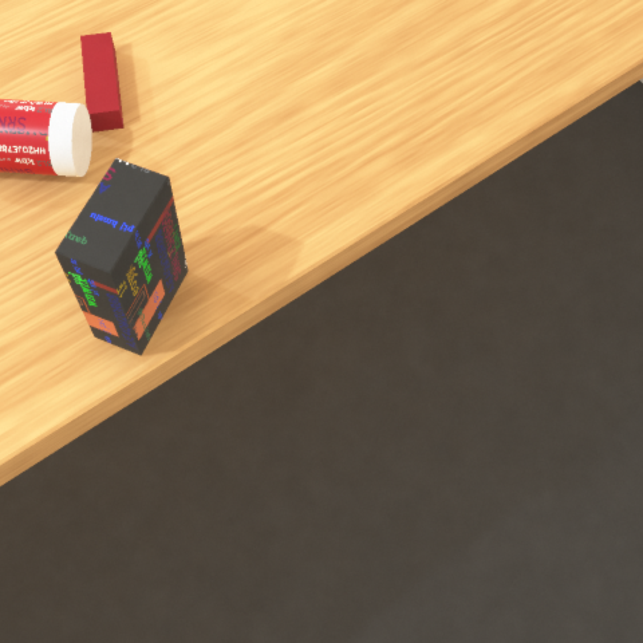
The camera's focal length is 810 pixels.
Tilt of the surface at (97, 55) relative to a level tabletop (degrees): 0°
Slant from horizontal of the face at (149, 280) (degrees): 90°
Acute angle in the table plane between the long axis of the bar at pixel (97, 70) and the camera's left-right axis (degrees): 79°
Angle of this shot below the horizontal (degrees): 63°
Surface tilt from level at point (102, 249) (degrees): 0°
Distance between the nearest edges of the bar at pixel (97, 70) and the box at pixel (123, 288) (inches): 4.3 in
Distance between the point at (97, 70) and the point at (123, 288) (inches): 8.9 in
